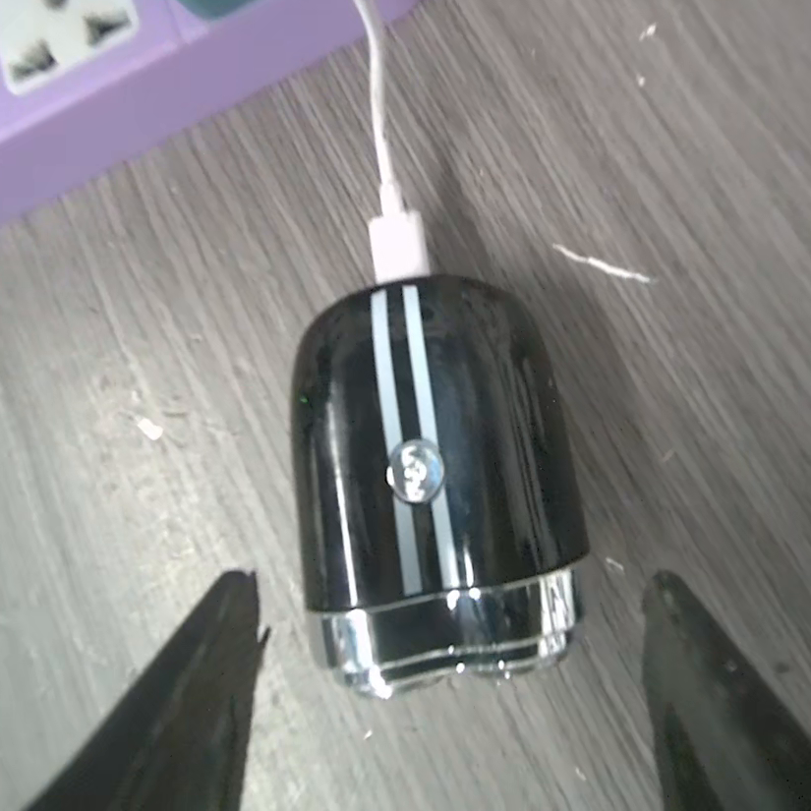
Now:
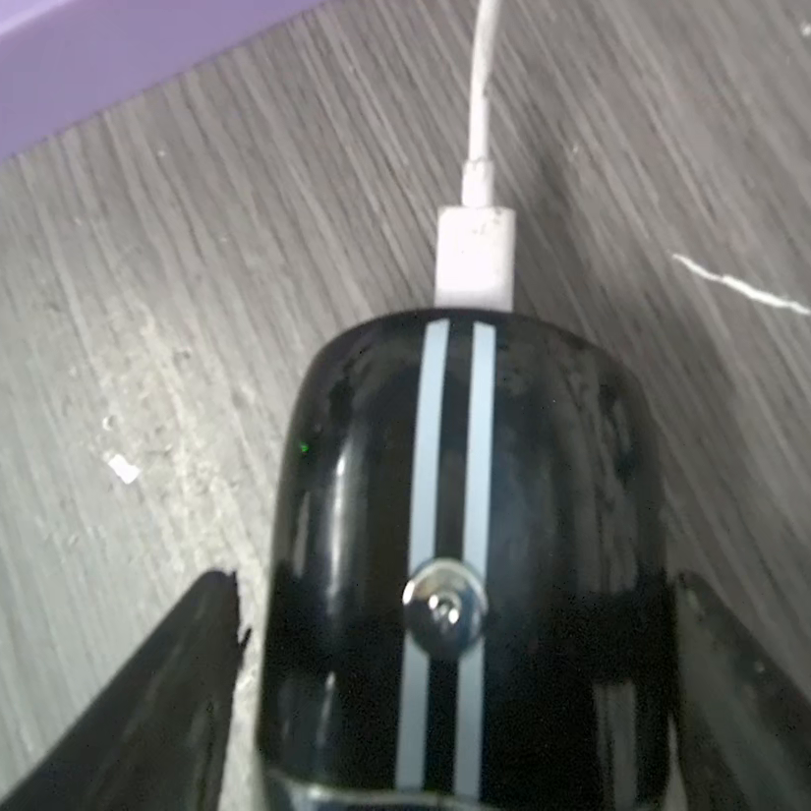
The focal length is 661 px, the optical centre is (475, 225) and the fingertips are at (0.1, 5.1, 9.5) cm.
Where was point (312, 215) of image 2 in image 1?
[290, 231]
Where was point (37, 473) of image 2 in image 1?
[82, 438]
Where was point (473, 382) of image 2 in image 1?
[407, 322]
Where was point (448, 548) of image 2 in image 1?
[411, 432]
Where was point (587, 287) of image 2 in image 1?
[491, 271]
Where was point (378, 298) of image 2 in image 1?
[341, 288]
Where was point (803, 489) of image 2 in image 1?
[648, 405]
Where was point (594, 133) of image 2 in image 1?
[495, 160]
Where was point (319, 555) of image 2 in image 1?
[325, 460]
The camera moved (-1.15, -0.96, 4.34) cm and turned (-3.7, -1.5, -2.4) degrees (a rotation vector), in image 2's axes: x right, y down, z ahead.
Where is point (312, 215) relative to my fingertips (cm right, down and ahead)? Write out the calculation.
In image 1: (290, 231)
Lens distortion: small
Without the rotation = (290, 231) rotated by (3.7, 1.5, 2.4) degrees = (309, 181)
Shift in y = 181 − 215 = -34 px
Pixels from centre = 181 − 225 = -44 px
Depth = (focal length × move down − pixels from centre × move ahead) ÷ shift = (661 × (-0.96) − (-44) × 4.34) ÷ (-34) = (-634.56 − (-190.96)) ÷ (-34) = -443.6 ÷ (-34) = 13.0 cm
Right of the camera = (x − centre x) × depth ÷ focal length = (312 − 475) × 13.0 ÷ 661 = -3.2 cm
Down from the camera = (y − centre y) × depth ÷ focal length = (215 − 225) × 13.0 ÷ 661 = -0.2 cm
Offset = (right, down, depth) − fingertips = (-3.2, -0.2, 13.0) − (0.1, 5.1, 9.5) = (-3.3, -5.3, 3.5) cm
If I closed now, would that point be between the fingertips? no
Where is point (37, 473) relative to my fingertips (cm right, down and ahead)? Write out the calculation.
In image 1: (82, 438)
Lens distortion: small
Without the rotation = (82, 438) rotated by (3.7, 1.5, 2.4) degrees = (104, 373)
Shift in y = 373 − 473 = -100 px
Pixels from centre = 373 − 225 = 148 px
Depth = (focal length × move down − pixels from centre × move ahead) ÷ shift = (661 × (-0.96) − 148 × 4.34) ÷ (-100) = (-634.56 − 642.32) ÷ (-100) = -1276.88 ÷ (-100) = 12.8 cm
Right of the camera ≈ -8.5 cm
Down from the camera ≈ 4.5 cm
Offset = (right, down, depth) − fingertips = (-8.5, 4.5, 12.8) − (0.1, 5.1, 9.5) = (-8.6, -0.6, 3.3) cm
If I closed now, would that point be between the fingertips? no
